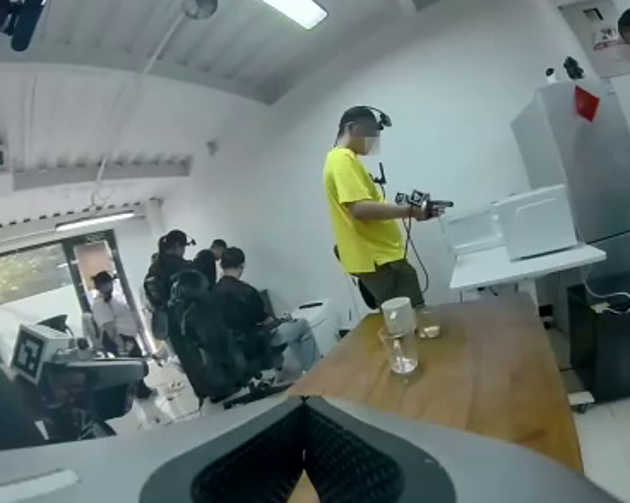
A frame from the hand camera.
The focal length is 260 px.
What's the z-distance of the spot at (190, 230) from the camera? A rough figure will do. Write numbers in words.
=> Three hundred eighty-two centimetres
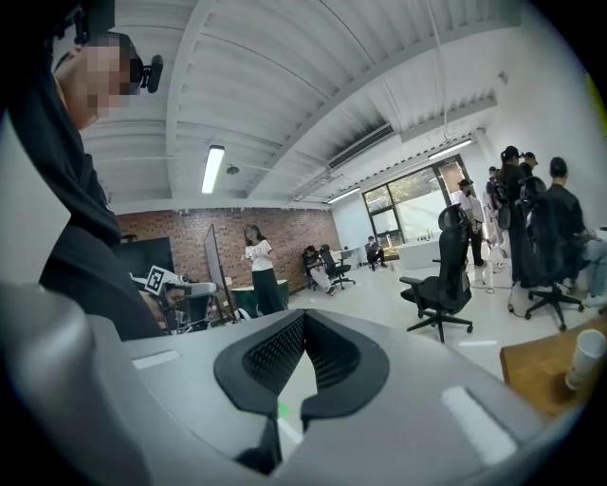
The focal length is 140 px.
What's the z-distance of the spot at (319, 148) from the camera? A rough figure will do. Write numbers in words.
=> Two hundred forty-eight centimetres
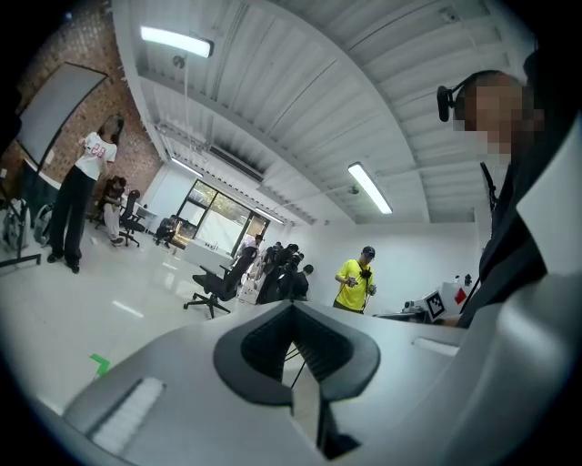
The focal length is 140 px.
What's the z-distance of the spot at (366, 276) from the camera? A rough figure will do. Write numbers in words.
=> One hundred seventy-three centimetres
